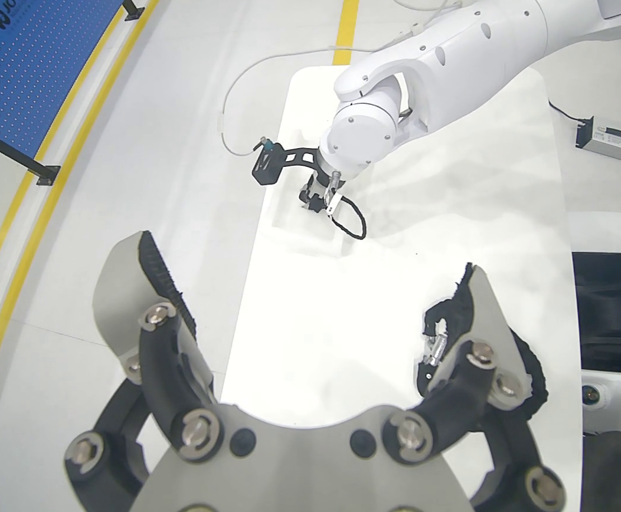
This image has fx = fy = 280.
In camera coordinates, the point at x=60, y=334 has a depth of 51 inches.
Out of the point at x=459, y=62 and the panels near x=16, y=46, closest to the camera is the point at x=459, y=62.
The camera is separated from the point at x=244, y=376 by 21 inches.
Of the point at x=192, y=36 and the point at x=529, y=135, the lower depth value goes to the point at x=529, y=135.
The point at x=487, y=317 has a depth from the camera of 4 inches.
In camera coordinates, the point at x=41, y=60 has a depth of 58 inches.
